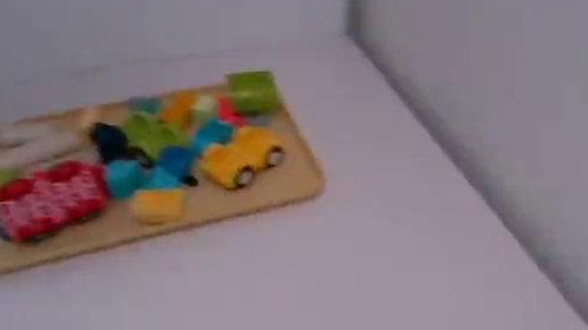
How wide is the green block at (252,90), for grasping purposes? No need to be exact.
Around 6 cm.
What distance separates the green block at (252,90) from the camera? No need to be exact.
Around 62 cm.
